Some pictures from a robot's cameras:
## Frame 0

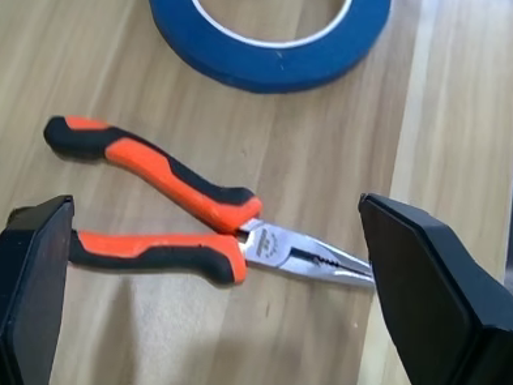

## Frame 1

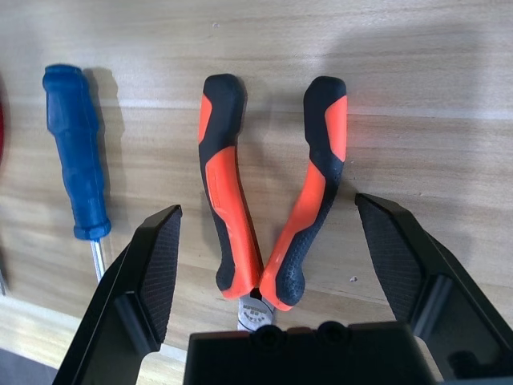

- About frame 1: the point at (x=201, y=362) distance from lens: 6.1 centimetres
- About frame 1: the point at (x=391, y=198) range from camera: 13.2 centimetres
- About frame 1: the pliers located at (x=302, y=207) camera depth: 13.0 centimetres
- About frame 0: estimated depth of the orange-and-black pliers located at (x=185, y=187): 21.8 centimetres
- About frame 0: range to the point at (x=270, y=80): 24.0 centimetres
